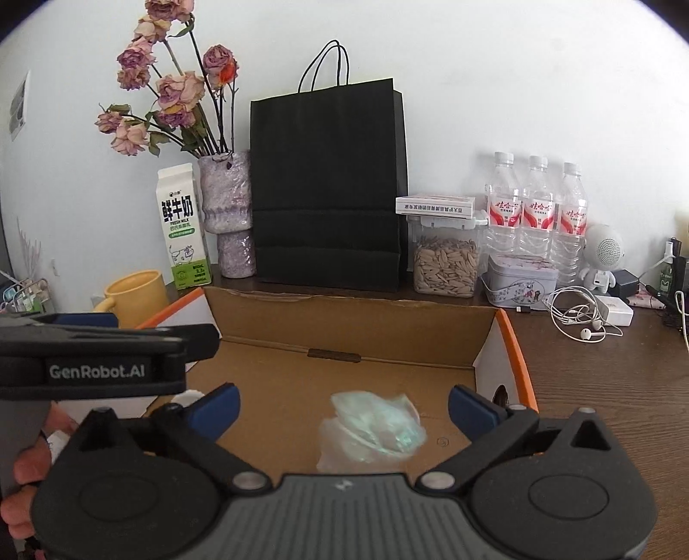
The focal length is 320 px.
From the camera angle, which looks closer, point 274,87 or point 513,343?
point 513,343

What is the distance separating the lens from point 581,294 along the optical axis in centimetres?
39.0

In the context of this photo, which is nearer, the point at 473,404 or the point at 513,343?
the point at 473,404

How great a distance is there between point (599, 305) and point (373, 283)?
36.4 centimetres

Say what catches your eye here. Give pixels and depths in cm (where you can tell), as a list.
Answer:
- crumpled clear plastic wrapper (372, 426)
- open cardboard box (344, 344): 33.1 cm
- table (603, 366): 27.9 cm

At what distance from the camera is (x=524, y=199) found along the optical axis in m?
0.438

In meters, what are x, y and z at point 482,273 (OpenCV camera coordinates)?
(0.215, -0.060, 0.470)

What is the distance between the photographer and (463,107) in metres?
0.435

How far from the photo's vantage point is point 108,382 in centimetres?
7.8

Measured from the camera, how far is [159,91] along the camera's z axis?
352 mm

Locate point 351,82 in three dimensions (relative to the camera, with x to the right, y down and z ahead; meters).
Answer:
(0.010, -0.410, 0.467)

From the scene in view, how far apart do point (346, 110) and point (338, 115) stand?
0.57 inches

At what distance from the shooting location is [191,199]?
1.646ft

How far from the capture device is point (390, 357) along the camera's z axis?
323 millimetres

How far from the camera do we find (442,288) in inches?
18.33

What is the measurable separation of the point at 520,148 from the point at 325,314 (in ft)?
1.437

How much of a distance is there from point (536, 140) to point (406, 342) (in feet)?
1.413

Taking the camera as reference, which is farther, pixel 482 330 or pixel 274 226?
pixel 274 226
